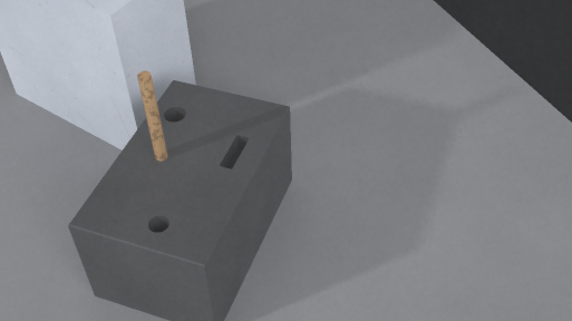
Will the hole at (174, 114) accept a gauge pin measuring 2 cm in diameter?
nope

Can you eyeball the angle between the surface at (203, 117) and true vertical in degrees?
90

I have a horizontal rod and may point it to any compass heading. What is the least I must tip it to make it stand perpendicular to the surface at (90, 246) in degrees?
0

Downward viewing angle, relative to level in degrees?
47

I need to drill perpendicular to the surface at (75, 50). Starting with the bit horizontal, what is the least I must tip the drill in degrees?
0

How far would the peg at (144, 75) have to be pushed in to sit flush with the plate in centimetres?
4

